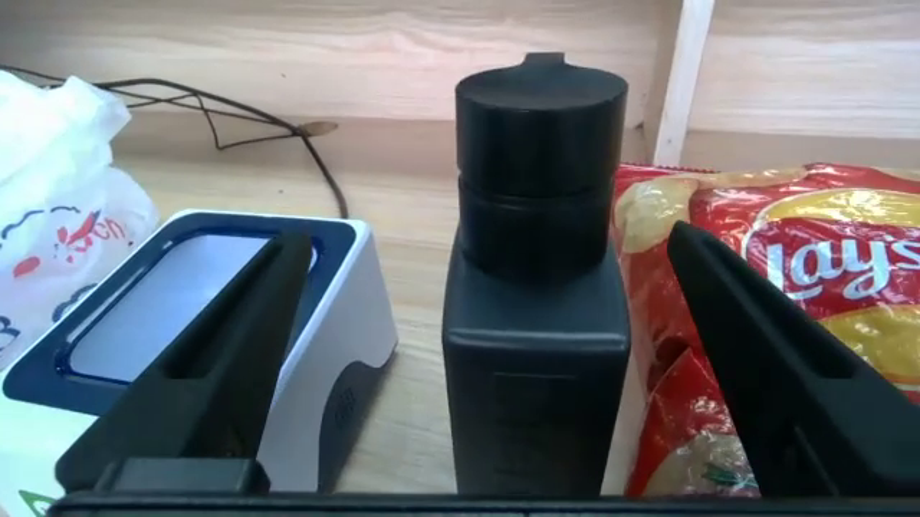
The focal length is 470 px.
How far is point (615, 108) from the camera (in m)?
0.076
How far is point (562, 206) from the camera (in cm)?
8.1
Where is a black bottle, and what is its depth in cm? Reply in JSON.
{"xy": [535, 336], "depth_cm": 8.0}
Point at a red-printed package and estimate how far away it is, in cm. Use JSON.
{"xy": [820, 220], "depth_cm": 14.0}
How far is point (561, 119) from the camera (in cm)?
7.3
